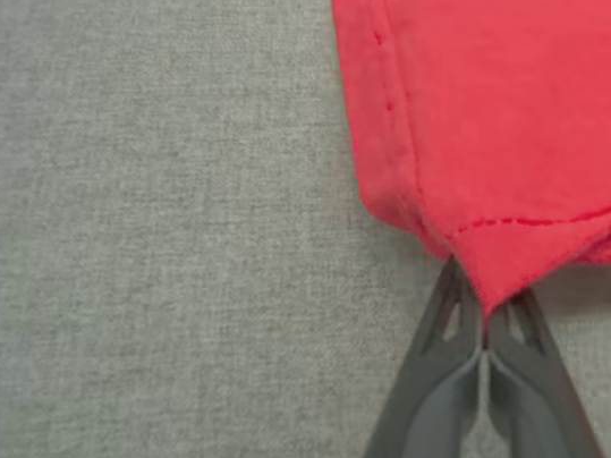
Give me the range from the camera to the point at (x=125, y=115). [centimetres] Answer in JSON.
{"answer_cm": 15.9}
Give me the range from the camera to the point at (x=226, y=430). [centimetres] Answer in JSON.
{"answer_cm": 11.7}
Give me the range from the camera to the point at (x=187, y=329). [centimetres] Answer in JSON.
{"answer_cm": 12.7}
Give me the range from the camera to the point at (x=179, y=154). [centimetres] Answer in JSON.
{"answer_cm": 15.0}
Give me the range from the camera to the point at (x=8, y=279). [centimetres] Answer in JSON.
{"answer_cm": 14.0}
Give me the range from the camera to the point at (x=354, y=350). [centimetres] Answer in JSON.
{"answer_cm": 11.9}
